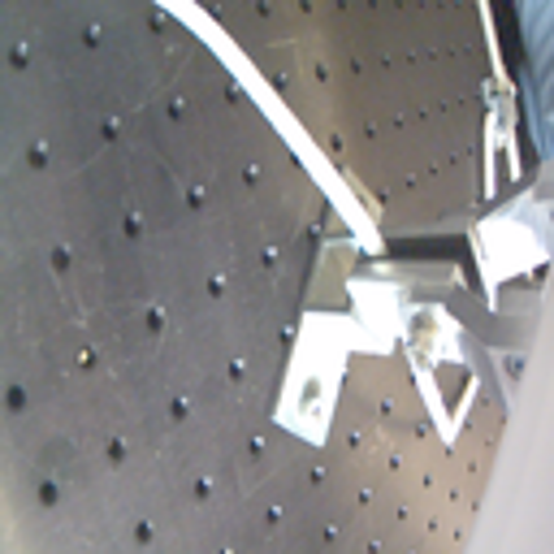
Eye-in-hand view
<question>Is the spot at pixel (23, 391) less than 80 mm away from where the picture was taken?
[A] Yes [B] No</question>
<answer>[B]</answer>
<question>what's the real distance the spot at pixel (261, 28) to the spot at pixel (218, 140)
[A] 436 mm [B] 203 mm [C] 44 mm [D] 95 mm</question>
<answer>[C]</answer>
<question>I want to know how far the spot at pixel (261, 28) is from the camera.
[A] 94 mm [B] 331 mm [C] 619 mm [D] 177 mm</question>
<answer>[D]</answer>
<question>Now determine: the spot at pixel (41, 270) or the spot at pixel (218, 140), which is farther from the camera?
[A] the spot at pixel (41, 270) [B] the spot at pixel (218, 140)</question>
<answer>[B]</answer>
